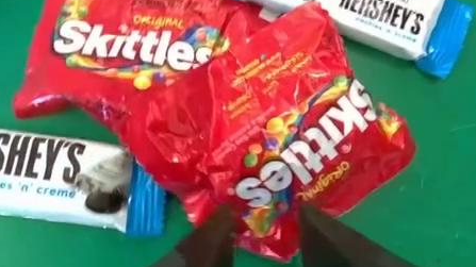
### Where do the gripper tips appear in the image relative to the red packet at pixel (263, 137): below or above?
below

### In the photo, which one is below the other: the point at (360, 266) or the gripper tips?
the point at (360, 266)

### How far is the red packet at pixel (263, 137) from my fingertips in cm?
2.7

